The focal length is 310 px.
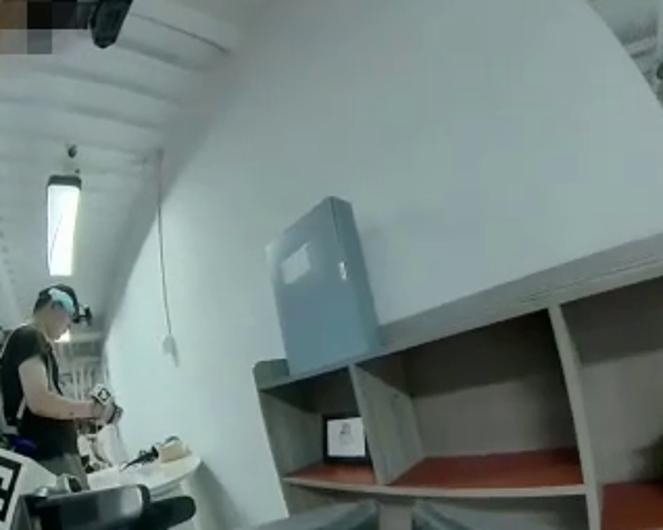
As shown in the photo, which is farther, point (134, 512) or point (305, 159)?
point (305, 159)

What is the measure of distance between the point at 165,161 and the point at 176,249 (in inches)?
28.32

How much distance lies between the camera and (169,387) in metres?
1.690

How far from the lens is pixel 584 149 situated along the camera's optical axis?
0.401 meters

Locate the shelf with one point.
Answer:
[641,268]

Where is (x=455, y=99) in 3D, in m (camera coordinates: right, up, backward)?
(0.226, 0.335, -0.580)

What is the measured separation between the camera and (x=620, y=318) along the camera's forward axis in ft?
1.059

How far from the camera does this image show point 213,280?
126.4cm

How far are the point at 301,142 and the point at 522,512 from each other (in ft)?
3.356

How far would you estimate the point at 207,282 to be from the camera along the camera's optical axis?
1.310 metres

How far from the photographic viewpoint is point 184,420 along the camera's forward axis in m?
1.524

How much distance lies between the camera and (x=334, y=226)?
0.632 meters

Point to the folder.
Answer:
(324, 286)

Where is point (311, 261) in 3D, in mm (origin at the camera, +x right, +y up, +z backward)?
(-41, 7, -668)

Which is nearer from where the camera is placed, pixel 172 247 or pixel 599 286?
pixel 599 286

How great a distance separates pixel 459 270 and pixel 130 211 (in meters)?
2.853

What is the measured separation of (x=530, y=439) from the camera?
14.82 inches

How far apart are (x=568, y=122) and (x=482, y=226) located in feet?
0.745

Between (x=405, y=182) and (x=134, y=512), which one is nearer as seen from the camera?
(x=134, y=512)
